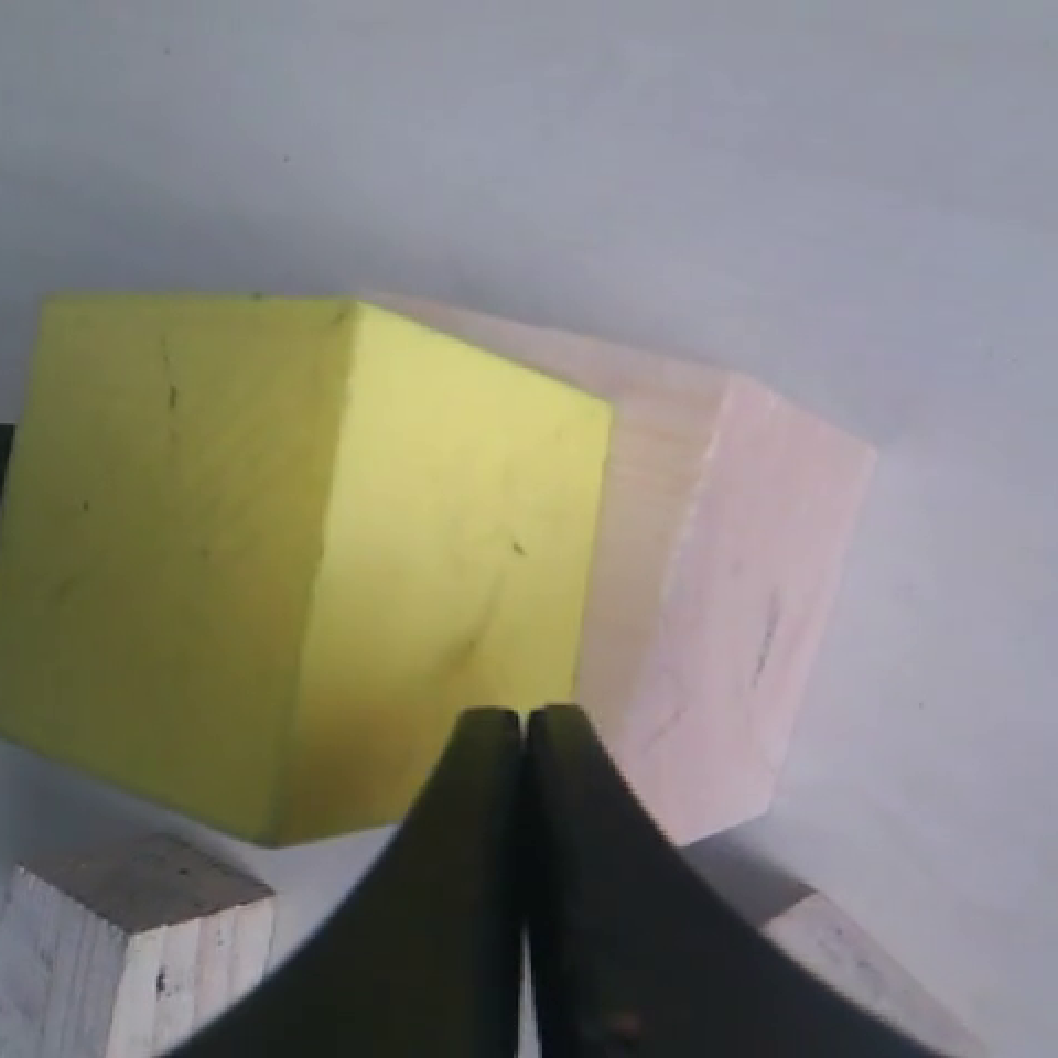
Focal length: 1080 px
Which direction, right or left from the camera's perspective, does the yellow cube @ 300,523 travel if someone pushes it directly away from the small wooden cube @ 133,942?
right
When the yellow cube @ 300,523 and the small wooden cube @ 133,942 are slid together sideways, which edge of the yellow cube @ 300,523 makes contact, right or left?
left
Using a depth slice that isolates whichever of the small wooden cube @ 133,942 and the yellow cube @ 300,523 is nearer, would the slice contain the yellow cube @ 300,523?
yes
